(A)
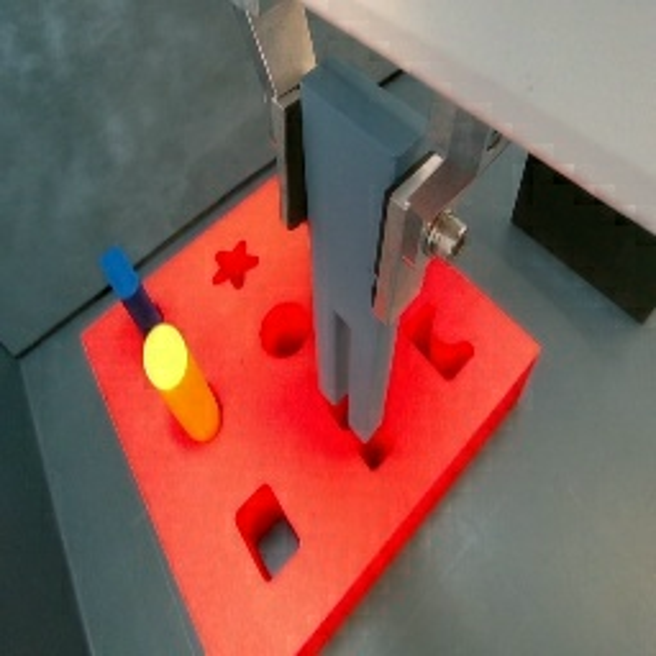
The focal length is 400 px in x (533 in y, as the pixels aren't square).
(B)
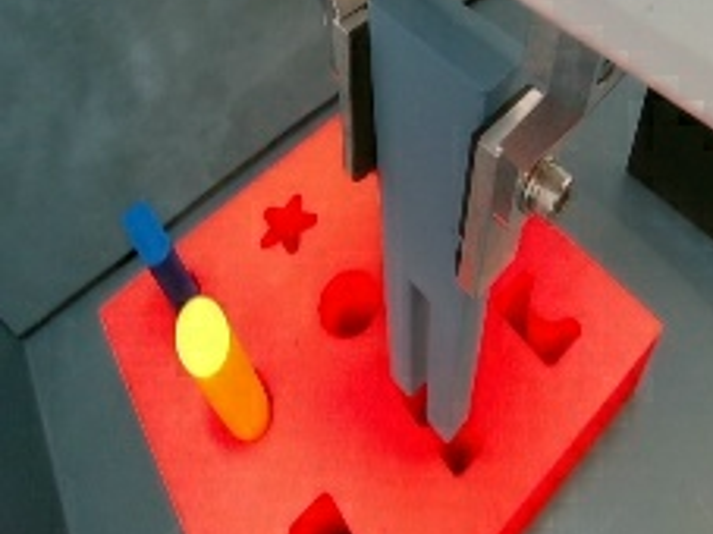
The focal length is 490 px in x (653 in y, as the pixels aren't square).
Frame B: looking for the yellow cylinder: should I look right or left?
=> Left
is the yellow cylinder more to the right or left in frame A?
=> Left
